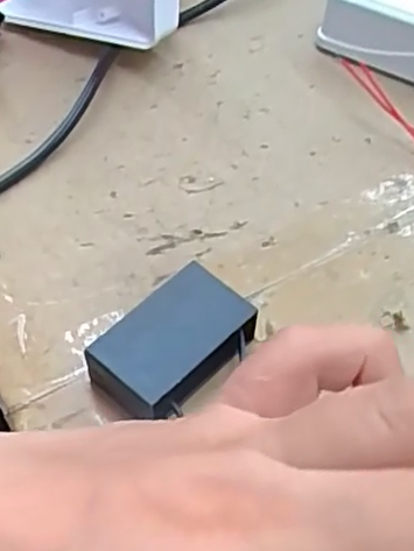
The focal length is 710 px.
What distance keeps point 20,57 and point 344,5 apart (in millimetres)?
146

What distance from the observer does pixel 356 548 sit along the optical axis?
101mm

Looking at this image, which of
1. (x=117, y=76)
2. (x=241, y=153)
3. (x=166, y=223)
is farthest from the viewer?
(x=117, y=76)

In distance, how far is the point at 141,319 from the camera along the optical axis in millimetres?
218

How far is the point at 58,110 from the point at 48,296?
94 millimetres

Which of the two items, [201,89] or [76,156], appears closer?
[76,156]

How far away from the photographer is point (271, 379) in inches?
5.57

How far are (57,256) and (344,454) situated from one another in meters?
0.164

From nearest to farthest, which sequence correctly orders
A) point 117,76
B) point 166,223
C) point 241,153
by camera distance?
point 166,223, point 241,153, point 117,76

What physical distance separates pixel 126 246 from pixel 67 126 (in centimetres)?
6.8

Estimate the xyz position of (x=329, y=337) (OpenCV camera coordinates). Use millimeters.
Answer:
(25, 13, 144)

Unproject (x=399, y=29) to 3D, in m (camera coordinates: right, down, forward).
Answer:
(0.080, -0.102, 0.311)

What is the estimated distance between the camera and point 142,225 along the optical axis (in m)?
0.266

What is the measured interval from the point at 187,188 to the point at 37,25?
12.1 centimetres

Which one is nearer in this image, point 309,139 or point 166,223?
point 166,223

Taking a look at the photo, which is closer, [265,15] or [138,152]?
[138,152]

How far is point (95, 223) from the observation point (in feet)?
0.866

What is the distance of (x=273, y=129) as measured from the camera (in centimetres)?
30.4

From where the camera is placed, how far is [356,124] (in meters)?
0.305

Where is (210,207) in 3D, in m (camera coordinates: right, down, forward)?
(0.001, -0.025, 0.272)

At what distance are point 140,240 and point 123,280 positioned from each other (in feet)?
0.064

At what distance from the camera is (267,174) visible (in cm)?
28.7

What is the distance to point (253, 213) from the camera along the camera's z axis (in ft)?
0.891
